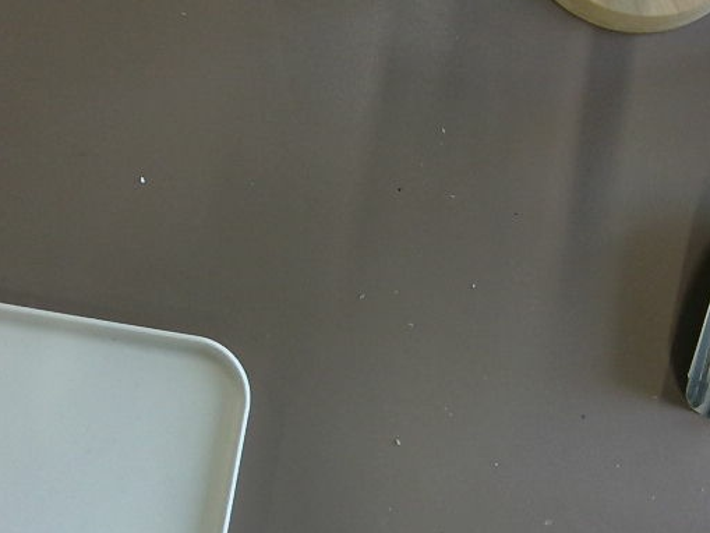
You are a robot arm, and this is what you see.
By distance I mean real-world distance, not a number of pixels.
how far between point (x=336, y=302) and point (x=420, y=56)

0.155 m.

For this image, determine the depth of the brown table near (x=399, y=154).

0.381 m.

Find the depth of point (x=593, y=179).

0.382 m.

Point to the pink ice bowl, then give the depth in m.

Pink ice bowl not visible.

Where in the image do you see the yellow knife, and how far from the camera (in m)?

No yellow knife visible.

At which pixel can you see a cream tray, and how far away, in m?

(x=78, y=419), 0.361 m

